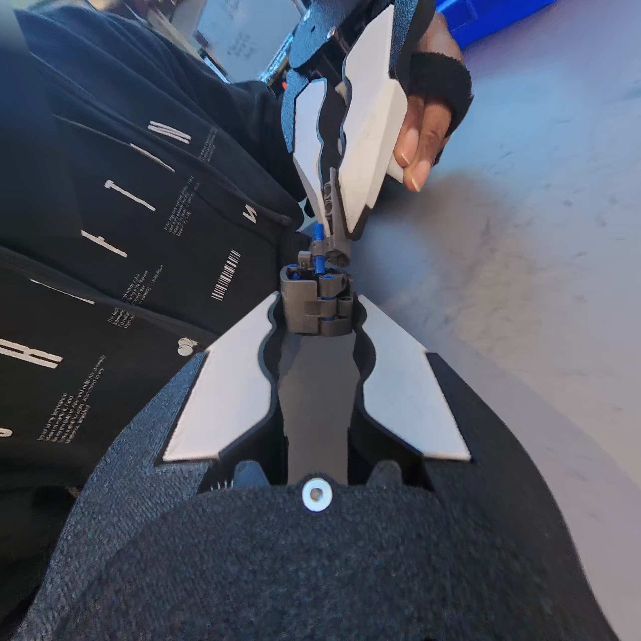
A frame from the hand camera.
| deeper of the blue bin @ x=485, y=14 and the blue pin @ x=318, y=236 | blue bin |
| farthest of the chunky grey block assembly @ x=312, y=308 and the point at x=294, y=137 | point at x=294, y=137 |
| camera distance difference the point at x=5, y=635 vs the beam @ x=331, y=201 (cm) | 3 |
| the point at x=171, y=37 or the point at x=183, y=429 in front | point at x=183, y=429 |
